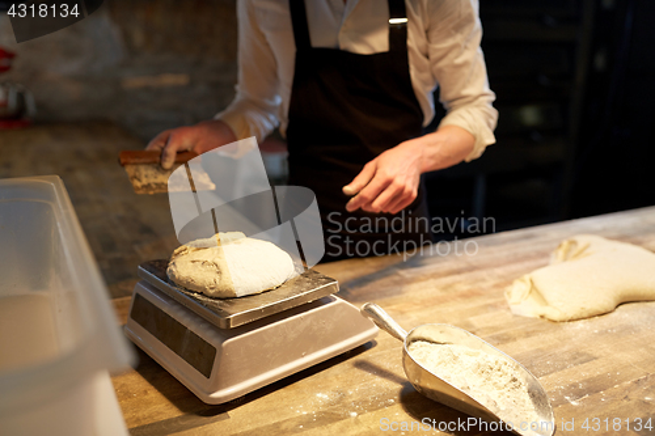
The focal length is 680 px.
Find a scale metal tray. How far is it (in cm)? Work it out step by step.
Position in the image: (243, 304)
Edge pixels: (138, 272), (337, 291)
Apparent span = √((337 − 138)² + (291 − 272)²) = 200 px
Real span ≈ 26.4 cm
Distance = focal length × real span ÷ apparent span = 680 × 26.4 ÷ 200 = 89.8 cm
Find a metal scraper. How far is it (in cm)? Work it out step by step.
Position in the image: (155, 173)
Edge pixels: (121, 164), (214, 185)
Apparent span = √((214 − 121)² + (185 − 164)²) = 95 px
Real span ≈ 15.9 cm
Distance = focal length × real span ÷ apparent span = 680 × 15.9 ÷ 95 = 113.8 cm
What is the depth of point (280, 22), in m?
1.48
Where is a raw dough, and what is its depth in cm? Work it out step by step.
Position in the image: (229, 266)
Edge pixels: (168, 266), (294, 266)
Apparent span = 294 − 168 = 126 px
Real span ≈ 17.1 cm
Distance = focal length × real span ÷ apparent span = 680 × 17.1 ÷ 126 = 92.3 cm
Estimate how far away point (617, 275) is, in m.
1.18
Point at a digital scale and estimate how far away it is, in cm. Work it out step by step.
Position in the image: (240, 331)
Edge pixels: (127, 331), (376, 331)
Apparent span = 376 − 127 = 249 px
Real span ≈ 33.5 cm
Distance = focal length × real span ÷ apparent span = 680 × 33.5 ÷ 249 = 91.5 cm
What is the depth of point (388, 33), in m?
1.40
